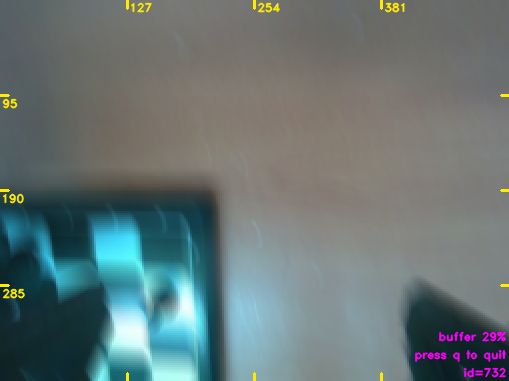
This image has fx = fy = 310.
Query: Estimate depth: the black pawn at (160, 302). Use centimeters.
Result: 19.2 cm
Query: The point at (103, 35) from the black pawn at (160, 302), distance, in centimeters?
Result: 17.2 cm
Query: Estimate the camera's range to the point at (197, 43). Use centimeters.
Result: 18.9 cm
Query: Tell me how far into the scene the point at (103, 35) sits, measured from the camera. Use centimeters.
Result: 19.5 cm
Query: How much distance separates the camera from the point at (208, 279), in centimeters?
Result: 19.7 cm
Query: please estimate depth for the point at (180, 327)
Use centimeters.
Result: 20.4 cm
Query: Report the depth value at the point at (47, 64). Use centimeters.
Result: 20.3 cm
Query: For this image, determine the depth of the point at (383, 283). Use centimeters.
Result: 19.9 cm
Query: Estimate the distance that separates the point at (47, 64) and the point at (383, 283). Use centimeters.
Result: 26.2 cm
